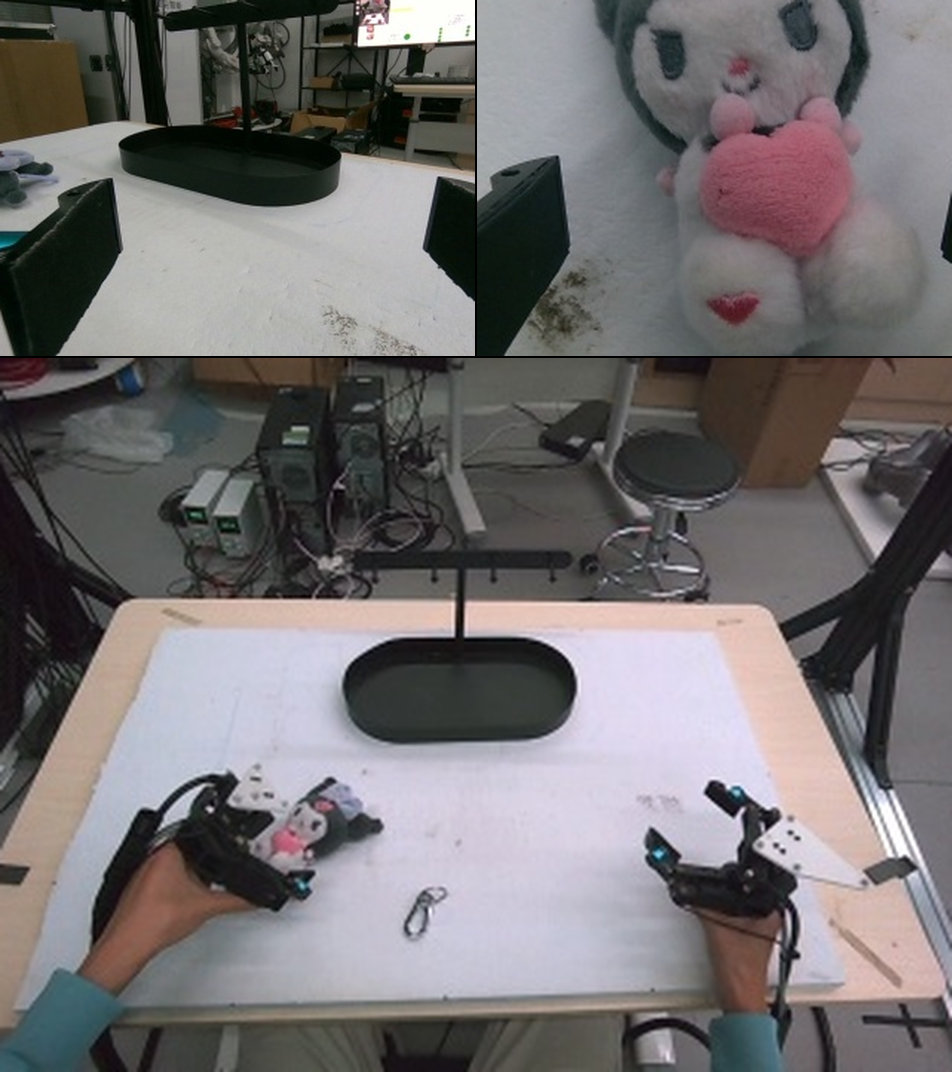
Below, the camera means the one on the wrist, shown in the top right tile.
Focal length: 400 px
Q: The pink heart @ column 752, row 160 — how wide is it in reality?
A: around 2.7 centimeters
